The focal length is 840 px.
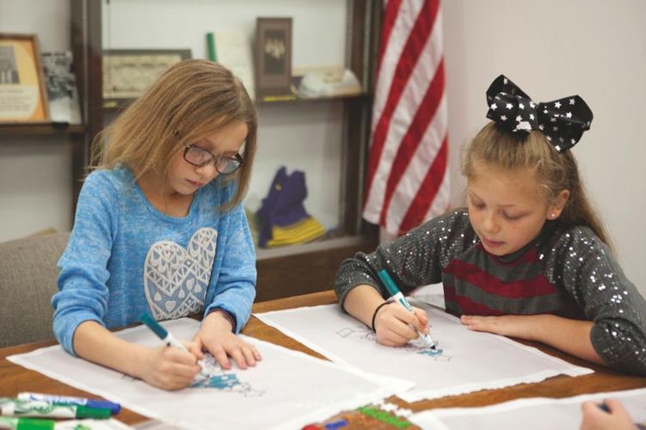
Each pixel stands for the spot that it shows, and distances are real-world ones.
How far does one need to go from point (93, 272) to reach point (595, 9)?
7.56ft

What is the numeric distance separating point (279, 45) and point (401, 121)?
2.12ft

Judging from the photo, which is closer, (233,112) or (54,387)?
(54,387)

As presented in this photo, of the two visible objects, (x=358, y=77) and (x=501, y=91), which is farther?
(x=358, y=77)

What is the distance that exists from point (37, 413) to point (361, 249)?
305 cm

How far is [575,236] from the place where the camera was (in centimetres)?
167

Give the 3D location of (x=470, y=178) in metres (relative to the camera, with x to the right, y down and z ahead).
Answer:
(0.29, -0.07, 1.65)

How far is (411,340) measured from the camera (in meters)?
1.60

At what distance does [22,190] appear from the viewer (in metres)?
3.28

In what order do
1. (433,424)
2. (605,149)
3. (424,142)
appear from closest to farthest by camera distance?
(433,424), (605,149), (424,142)

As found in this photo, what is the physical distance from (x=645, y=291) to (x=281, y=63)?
1.80m

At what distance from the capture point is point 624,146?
121 inches

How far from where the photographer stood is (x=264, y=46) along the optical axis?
370 centimetres

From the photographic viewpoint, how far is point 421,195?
3.79 m

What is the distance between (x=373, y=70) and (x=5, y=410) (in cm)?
309

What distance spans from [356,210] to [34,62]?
1.71m

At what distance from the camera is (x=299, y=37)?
3.86 metres

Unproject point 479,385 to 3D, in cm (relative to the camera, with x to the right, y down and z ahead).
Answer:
(26, 29, 141)

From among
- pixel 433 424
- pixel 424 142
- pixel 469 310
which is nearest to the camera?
pixel 433 424

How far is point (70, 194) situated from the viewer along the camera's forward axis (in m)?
3.38

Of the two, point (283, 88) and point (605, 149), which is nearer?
point (605, 149)

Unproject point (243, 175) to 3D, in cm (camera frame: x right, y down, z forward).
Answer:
(-17, -9, 180)

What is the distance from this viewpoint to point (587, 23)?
317cm
